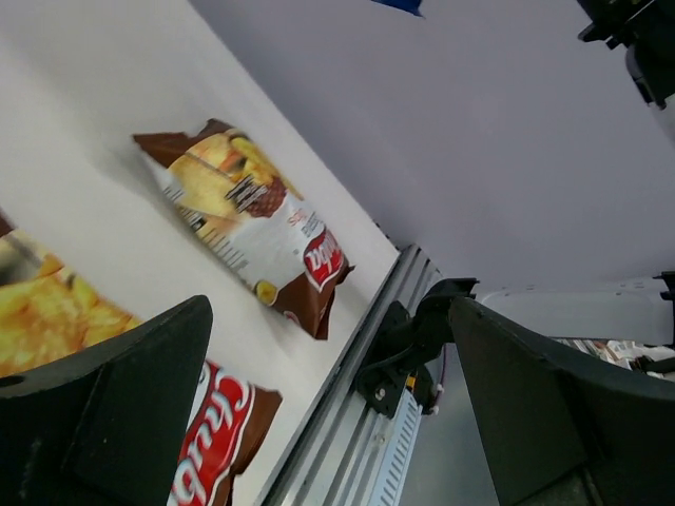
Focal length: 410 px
> In terms of distance from the camera, by what margin does the spot at pixel (469, 171) exceed the spot at pixel (40, 52)?
302 millimeters.
> am i right that the spot at pixel (545, 160) is further from camera than the spot at pixel (427, 211)
(Y/N)
N.
> Distance of the spot at pixel (40, 52) relative to the spot at pixel (342, 388)?
503 millimeters.
> Looking at this photo, what's the depth of the spot at pixel (469, 229)?
794 millimeters.
> How much distance separates the camera from the spot at pixel (558, 92)?
639 millimeters.
> How far away from the viewer does the spot at pixel (342, 388) sit?
492 millimeters.
> Quick check: how far is the spot at pixel (558, 92) from the spot at pixel (469, 229)?
273 millimeters.
